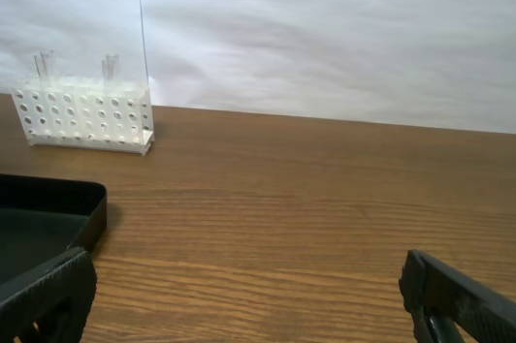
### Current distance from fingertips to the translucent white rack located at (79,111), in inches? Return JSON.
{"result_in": 17}

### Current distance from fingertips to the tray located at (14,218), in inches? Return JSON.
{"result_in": 14}

